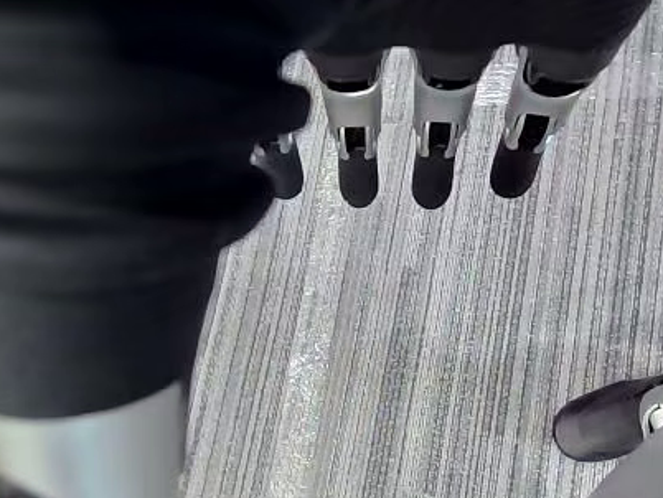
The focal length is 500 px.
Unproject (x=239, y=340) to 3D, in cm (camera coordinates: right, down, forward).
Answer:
(-12.3, 12.3, 66.4)

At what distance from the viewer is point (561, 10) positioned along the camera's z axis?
0.083 meters

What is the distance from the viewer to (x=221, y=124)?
6.0 cm

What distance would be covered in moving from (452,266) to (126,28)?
56.4 cm

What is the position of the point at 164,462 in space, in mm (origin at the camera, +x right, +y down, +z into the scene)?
(-24, 31, 71)

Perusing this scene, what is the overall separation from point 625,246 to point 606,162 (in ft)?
0.324

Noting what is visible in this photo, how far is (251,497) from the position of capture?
0.604 m

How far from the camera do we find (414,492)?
542 mm

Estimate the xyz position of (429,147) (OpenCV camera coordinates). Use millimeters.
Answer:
(33, -34, 171)

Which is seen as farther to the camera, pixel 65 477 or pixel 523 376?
pixel 523 376

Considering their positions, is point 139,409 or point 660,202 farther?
point 660,202

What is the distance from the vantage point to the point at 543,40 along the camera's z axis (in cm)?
9.1

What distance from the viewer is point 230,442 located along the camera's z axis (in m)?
0.632

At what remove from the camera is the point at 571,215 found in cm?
55.8

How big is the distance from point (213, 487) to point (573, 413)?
0.440m

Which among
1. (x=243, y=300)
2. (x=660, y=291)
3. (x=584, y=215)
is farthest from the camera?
(x=243, y=300)

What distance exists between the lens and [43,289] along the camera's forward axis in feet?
0.188

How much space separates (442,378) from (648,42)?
45.1cm

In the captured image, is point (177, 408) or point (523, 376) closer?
point (177, 408)

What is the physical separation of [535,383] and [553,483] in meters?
0.103

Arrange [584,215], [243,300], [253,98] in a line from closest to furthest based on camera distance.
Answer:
[253,98], [584,215], [243,300]

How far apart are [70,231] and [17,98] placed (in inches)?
0.56

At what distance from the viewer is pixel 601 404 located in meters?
0.478
